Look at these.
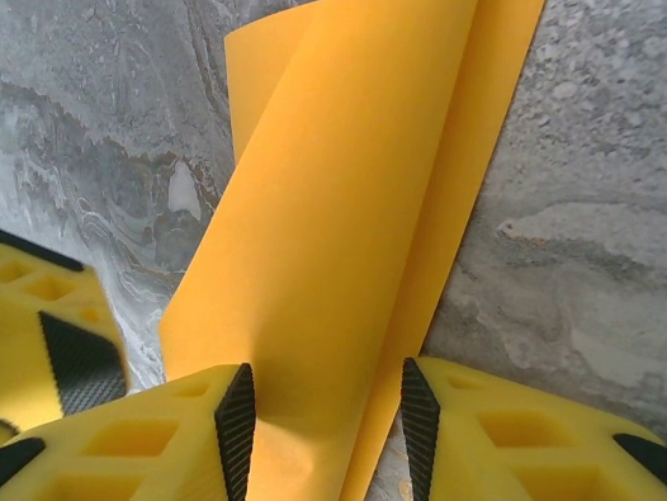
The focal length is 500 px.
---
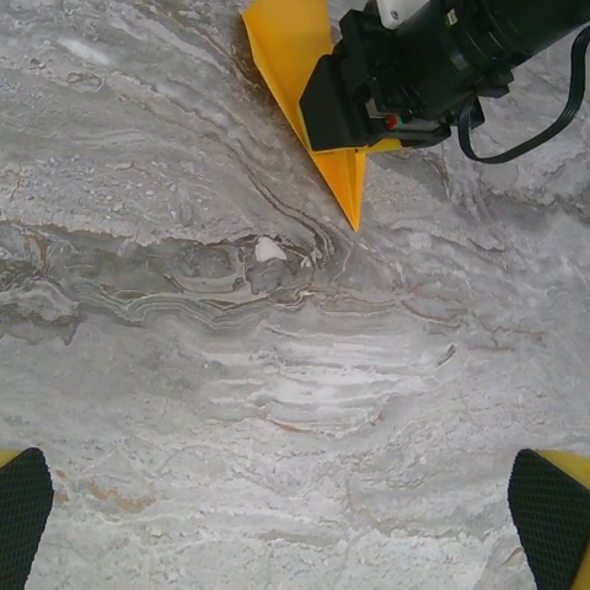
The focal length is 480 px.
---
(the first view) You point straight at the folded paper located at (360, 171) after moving 0.5 cm to the right and 4.2 cm up.
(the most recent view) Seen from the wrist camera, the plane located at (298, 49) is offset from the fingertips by 1.3 cm to the right.
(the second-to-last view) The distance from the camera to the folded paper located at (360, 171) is 7.9 cm.
